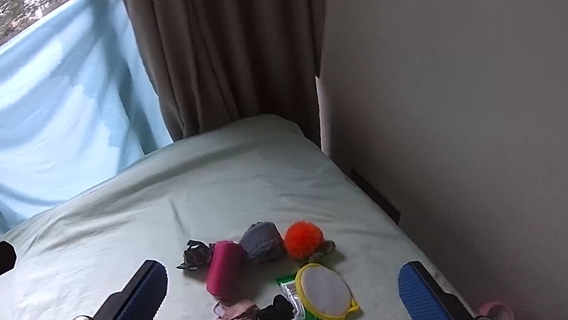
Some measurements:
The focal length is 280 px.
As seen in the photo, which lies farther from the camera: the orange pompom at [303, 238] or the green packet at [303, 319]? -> orange pompom
